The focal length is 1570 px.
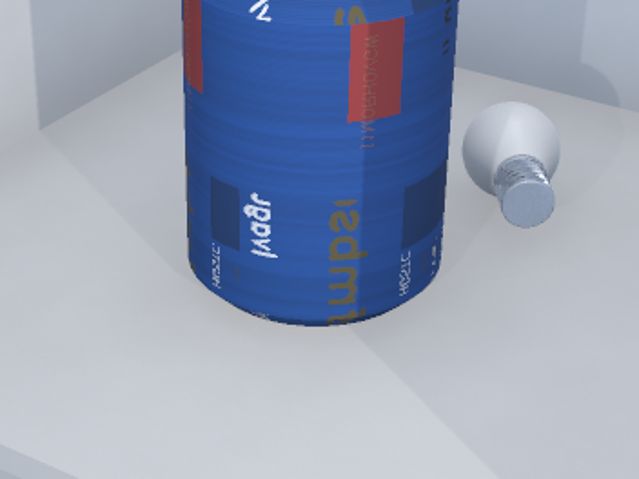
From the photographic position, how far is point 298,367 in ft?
1.402

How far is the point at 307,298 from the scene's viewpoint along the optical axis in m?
0.433

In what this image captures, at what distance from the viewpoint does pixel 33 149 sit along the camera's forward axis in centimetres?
53.7

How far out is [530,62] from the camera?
586 millimetres

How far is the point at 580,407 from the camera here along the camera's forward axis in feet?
1.359
